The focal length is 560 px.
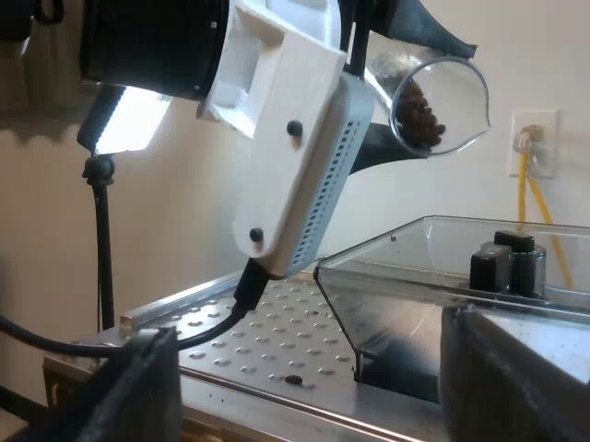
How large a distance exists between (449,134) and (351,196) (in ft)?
3.13

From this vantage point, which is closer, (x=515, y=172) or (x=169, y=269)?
(x=515, y=172)

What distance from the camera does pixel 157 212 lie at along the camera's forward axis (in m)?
1.64

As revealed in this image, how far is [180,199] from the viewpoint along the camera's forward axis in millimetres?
1584

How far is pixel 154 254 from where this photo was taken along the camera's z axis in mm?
1671

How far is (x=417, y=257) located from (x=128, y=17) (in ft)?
0.73

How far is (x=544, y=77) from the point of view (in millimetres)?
1053

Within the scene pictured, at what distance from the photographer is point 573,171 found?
103.9 centimetres

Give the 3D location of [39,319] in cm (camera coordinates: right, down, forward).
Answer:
(-93.5, 31.5, 201.3)

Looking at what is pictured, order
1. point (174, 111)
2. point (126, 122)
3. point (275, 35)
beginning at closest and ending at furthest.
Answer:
point (275, 35) < point (126, 122) < point (174, 111)

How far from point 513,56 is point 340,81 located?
0.99 m

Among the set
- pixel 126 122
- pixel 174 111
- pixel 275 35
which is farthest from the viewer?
pixel 174 111

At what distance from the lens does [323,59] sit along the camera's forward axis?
0.643 ft

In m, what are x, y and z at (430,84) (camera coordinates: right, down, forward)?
(0.068, -0.078, 0.301)

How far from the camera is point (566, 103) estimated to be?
3.412 feet

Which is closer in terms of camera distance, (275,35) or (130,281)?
(275,35)

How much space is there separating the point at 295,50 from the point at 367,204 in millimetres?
1056

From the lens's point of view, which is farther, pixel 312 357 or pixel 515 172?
pixel 515 172

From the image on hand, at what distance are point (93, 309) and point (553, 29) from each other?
5.040 feet

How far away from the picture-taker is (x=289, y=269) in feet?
0.74

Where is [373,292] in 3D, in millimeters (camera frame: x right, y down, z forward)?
(33, 29, 263)

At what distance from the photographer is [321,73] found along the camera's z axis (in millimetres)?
197

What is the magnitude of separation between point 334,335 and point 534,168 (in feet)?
2.85
